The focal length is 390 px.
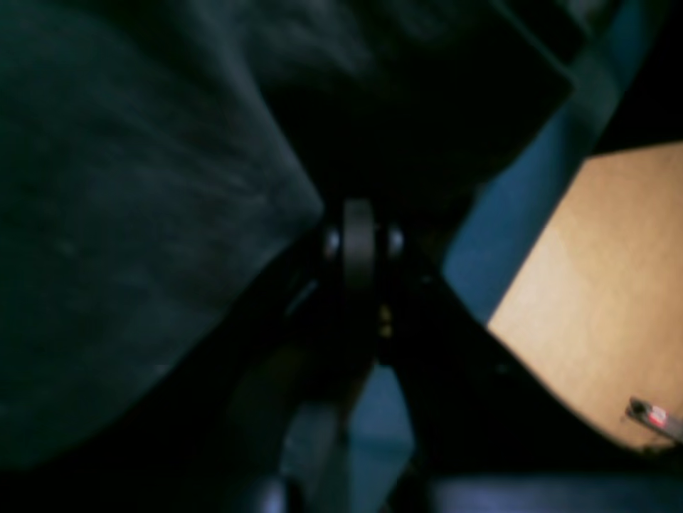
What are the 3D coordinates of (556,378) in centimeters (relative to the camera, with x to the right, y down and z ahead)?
(62.5, 35.6, 108.9)

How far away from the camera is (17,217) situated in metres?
0.10

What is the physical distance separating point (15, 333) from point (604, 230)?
1319mm

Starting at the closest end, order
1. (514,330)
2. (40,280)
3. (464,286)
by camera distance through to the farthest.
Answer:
(40,280) → (464,286) → (514,330)

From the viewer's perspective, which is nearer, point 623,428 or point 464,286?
point 464,286

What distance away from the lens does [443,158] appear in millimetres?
128

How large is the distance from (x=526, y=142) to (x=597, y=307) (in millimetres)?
1215

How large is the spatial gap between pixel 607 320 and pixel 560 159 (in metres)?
1.23

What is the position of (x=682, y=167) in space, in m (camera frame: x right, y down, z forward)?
(1.086, -0.284, 1.170)

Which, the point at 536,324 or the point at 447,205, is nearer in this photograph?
the point at 447,205

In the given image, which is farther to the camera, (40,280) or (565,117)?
(565,117)

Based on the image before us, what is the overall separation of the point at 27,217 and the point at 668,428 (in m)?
1.52

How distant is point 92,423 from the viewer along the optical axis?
113mm

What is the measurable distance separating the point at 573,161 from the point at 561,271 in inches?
41.98

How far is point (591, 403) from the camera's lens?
112.5cm

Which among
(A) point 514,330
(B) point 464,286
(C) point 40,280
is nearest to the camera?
(C) point 40,280

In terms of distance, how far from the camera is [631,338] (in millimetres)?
1152

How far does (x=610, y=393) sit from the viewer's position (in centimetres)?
114.3

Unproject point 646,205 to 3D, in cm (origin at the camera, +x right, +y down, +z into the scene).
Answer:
(93.7, -15.6, 113.8)

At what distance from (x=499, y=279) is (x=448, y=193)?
4.0cm

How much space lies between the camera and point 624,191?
1110 mm

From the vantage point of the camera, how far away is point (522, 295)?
1.04 metres

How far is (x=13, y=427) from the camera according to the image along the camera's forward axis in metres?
0.11
